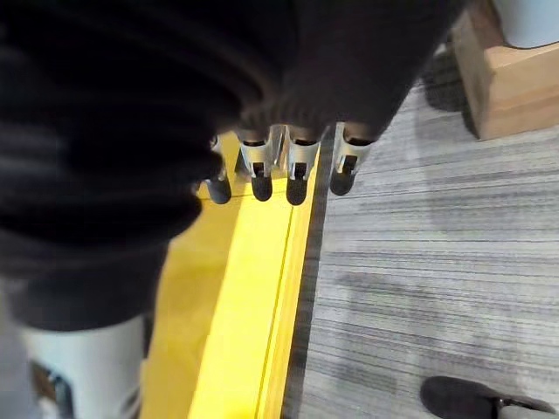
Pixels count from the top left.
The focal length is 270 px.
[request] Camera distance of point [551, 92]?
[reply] ~43.4 cm
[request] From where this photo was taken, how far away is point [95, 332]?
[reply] ~8.0 cm
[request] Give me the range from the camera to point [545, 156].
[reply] ~50.9 cm
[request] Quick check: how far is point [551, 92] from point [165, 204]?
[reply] ~63.9 cm
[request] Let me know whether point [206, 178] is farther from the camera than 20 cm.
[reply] No
